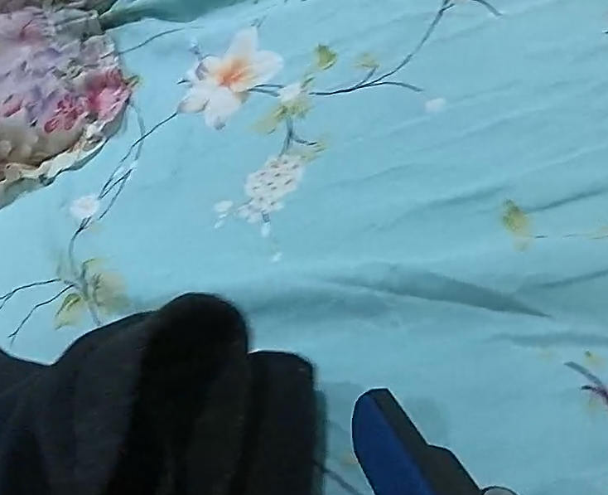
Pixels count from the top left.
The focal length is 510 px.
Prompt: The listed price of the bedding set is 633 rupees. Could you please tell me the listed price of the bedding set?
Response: 633 rupees

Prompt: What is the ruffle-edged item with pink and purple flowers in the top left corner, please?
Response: It looks like a pillow

Prompt: Estimate how far from the lens point (276,245) is. Report lengths in mm. Tell me briefly.
Response: Estimated at 268 mm.

Prompt: How far is point (483,199) from where the picture was taken in mm? Tell me briefly.
Response: Depth: 212 mm.

Prompt: Which is nearer to us in this shot, point (508,318) or the pink flowered pillow at (5,107)? Tell me briefly.
Response: That's point (508,318).

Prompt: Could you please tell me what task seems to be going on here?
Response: Possibly handling a dark cloth

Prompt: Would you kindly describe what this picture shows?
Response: A light blue sheet printed with flowers and branches is spread out, with a frilled floral item in the top left corner, a dark fabric item at the lower left, and part of a blue and black object at the bottom edge.

